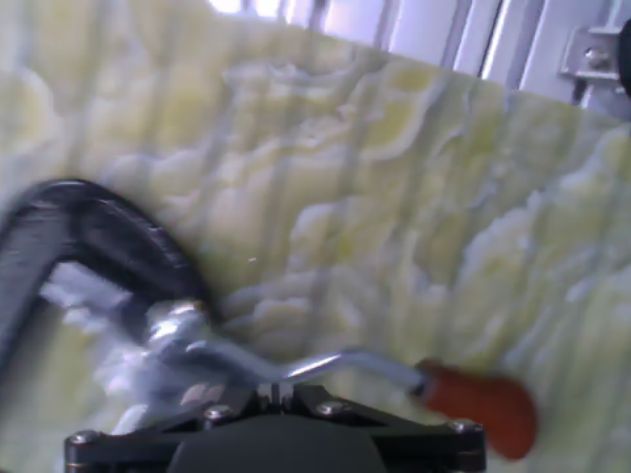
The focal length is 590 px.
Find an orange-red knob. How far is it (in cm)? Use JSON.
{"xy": [480, 402], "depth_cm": 39.7}
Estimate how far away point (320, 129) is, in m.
0.407
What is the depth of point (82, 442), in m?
0.116
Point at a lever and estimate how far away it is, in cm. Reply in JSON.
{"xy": [385, 368], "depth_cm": 39.7}
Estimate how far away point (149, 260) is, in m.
0.393
